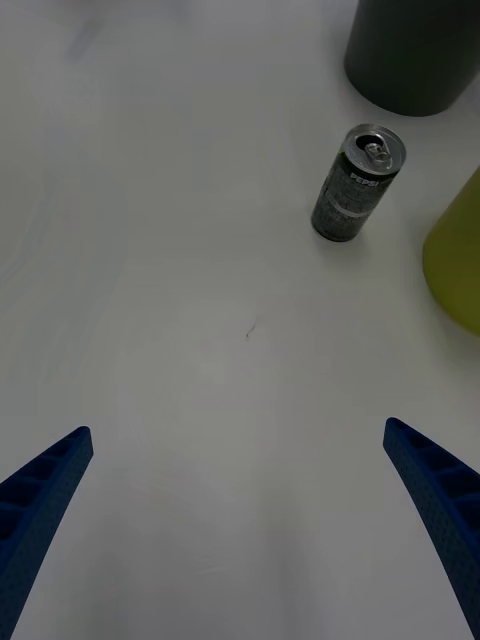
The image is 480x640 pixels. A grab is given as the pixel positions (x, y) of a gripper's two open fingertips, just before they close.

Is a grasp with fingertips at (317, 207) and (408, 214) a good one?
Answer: No

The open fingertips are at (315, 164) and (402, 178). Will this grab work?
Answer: Yes

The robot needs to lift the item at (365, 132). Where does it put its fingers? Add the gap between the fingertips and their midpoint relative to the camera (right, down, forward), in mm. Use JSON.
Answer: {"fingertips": [[323, 150], [397, 195]], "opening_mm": 75, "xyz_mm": [108, -130, 339]}

